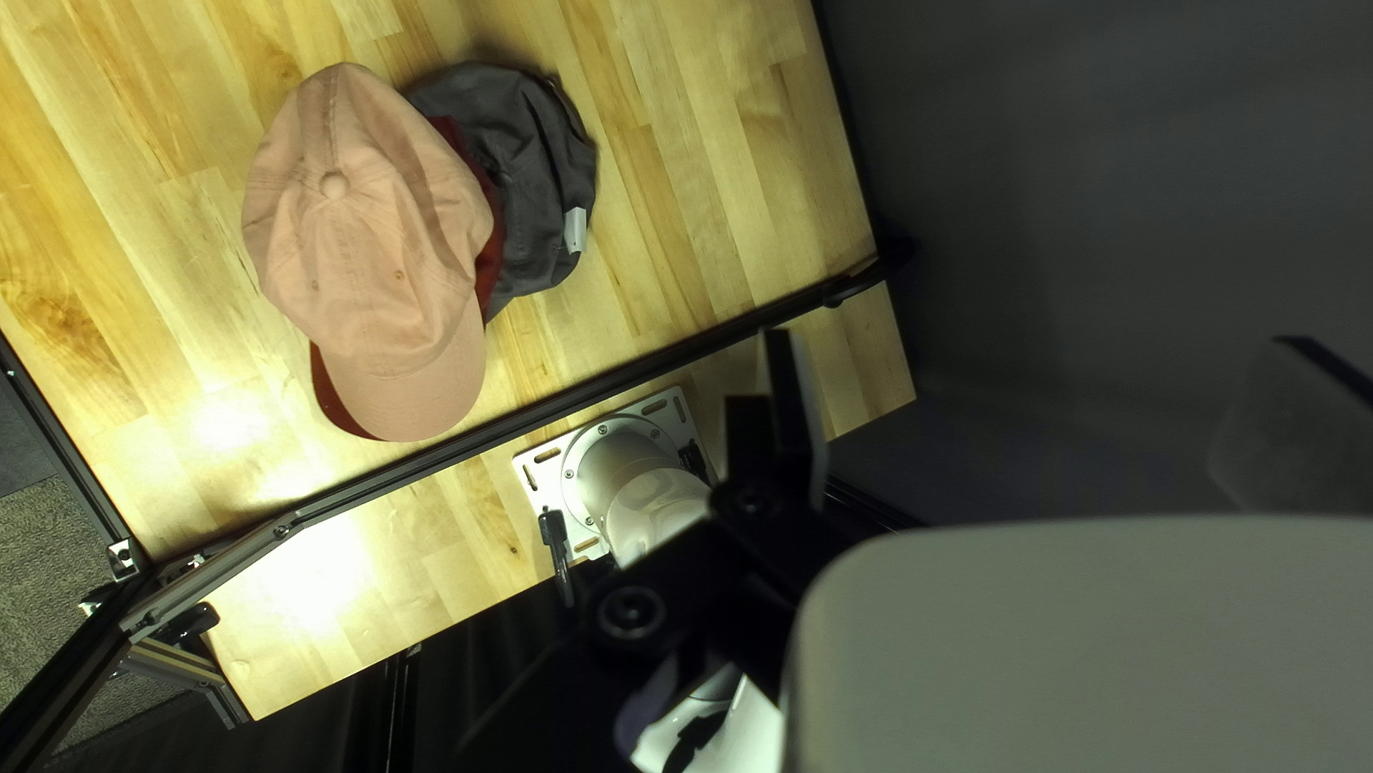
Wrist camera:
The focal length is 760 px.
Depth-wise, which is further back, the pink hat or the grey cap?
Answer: the grey cap
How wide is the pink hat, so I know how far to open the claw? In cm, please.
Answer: 16.4 centimeters
